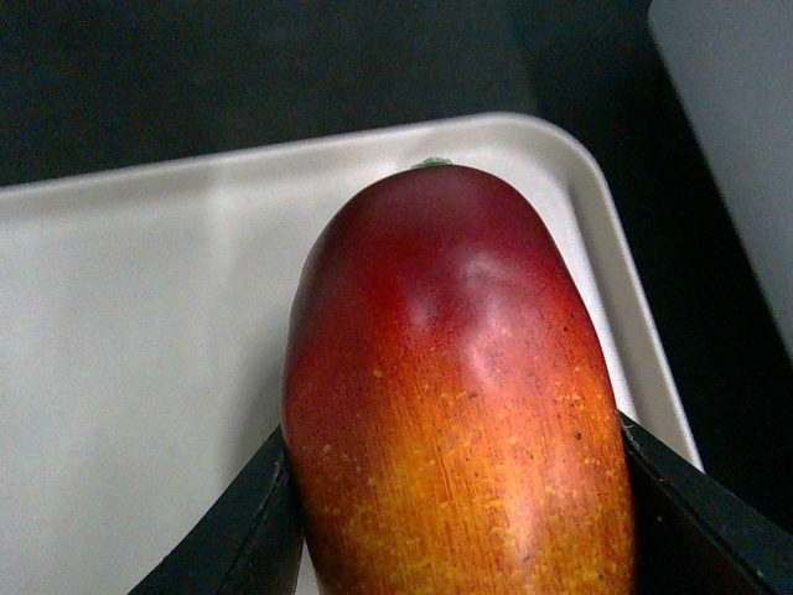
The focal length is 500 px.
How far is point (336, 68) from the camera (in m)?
0.191
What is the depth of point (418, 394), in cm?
7.1
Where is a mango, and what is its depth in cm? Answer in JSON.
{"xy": [459, 410], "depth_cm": 7.0}
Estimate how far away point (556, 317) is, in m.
0.080
